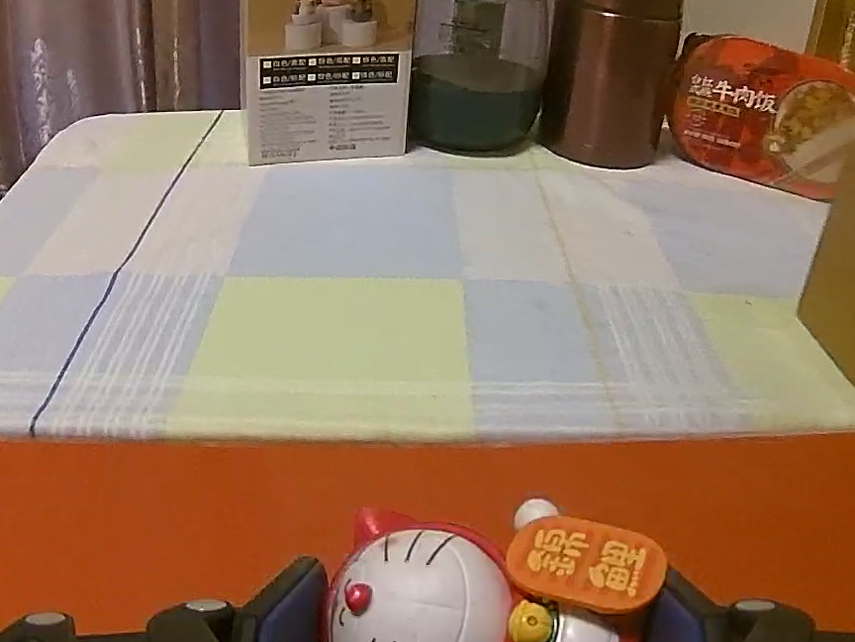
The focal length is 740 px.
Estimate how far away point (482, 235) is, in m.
0.50
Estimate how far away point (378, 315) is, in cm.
41.4
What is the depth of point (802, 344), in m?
0.44
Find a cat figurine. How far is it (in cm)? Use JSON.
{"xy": [473, 634], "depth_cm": 12.5}
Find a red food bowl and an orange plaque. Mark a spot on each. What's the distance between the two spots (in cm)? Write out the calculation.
Red food bowl: at (775, 119), depth ≈ 60.5 cm
Orange plaque: at (587, 570), depth ≈ 13.0 cm
Gap in the image plane ≈ 37.3 cm
Depth gap = 60.5 - 13.0 = 47.5 cm
Straight-line distance = √(gap in the image plane² + depth gap²) = √(37.3² + 47.5²) = 60.4 cm
